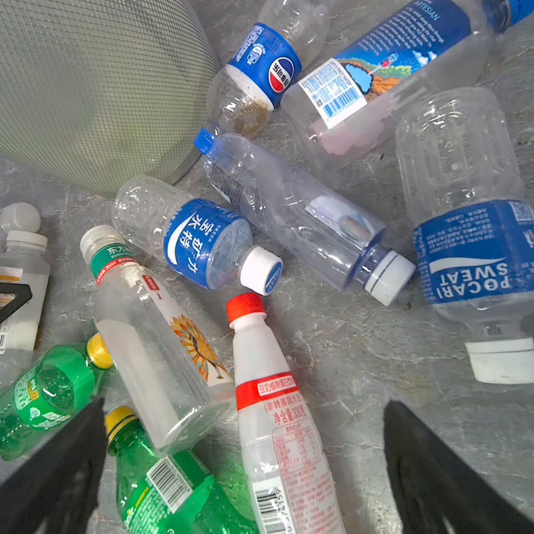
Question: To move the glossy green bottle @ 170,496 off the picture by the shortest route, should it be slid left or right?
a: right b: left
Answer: b

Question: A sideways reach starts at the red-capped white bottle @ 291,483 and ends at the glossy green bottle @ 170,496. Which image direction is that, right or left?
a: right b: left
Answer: b

